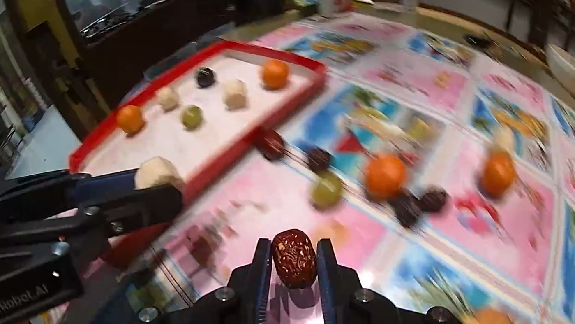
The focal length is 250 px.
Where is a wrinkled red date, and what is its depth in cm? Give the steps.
Pixel: (294, 258)
Endpoints: (291, 229), (298, 289)
Size in the image = sqrt((298 - 291)^2 + (289 - 229)^2) = 60 px
Actual size ≈ 2.8 cm
Depth = focal length * actual size / size in the image = 250 * 2.8 / 60 = 11.7 cm
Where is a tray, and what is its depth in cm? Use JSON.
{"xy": [221, 159], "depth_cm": 20.4}
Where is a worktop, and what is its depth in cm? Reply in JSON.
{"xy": [500, 217], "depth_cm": 16.0}
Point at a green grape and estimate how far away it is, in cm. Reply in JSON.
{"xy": [326, 190], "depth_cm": 17.7}
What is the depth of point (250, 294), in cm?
8.0
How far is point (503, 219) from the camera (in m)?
0.158
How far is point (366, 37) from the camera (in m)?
0.380
